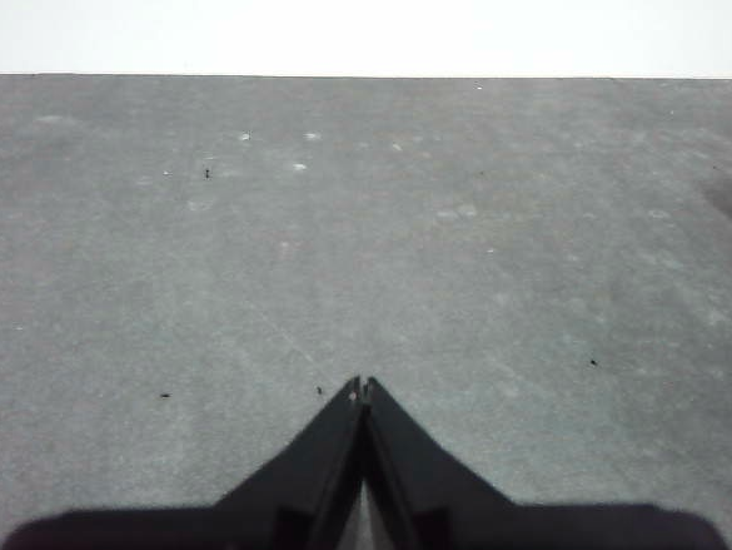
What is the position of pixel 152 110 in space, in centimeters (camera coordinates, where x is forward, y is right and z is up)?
(57.6, -21.6, 16.5)

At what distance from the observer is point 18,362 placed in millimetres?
281

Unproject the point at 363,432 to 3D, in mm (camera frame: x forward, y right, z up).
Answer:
(112, 0, -31)

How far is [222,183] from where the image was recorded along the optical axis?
1.488 feet

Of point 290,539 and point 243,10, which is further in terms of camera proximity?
point 243,10

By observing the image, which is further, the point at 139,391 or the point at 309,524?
the point at 139,391

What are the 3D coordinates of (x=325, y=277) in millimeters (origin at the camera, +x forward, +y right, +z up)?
(354, -25, -2)

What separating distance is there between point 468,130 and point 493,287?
10.82 inches

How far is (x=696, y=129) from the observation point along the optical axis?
61.8cm

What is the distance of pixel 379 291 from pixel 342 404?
0.234m

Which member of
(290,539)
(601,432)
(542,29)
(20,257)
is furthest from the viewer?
(542,29)

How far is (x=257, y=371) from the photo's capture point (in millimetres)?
285

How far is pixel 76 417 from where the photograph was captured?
10.05 inches

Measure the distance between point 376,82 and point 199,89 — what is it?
0.209 m

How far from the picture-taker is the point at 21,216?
0.395 metres

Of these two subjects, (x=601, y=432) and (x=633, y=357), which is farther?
(x=633, y=357)

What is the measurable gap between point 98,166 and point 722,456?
0.465 m

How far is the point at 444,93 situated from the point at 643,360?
455mm

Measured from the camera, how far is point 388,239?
396 millimetres

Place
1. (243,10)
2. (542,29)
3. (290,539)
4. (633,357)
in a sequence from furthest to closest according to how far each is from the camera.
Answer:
(542,29) > (243,10) > (633,357) > (290,539)

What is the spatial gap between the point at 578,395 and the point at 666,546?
247 millimetres

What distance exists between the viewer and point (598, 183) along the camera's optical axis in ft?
1.621

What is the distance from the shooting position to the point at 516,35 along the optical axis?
2.373 ft
